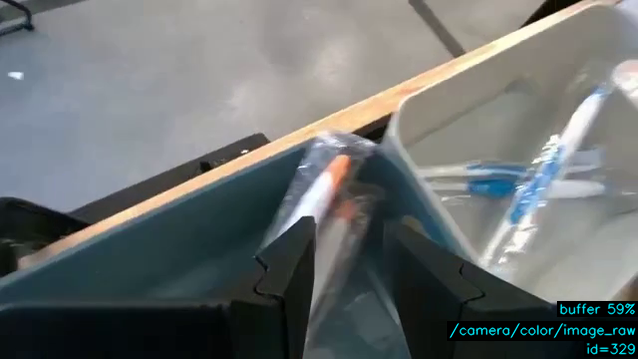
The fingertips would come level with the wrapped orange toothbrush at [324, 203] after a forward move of 0.035 m.
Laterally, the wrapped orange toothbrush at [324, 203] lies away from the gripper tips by 0.009 m to the left.
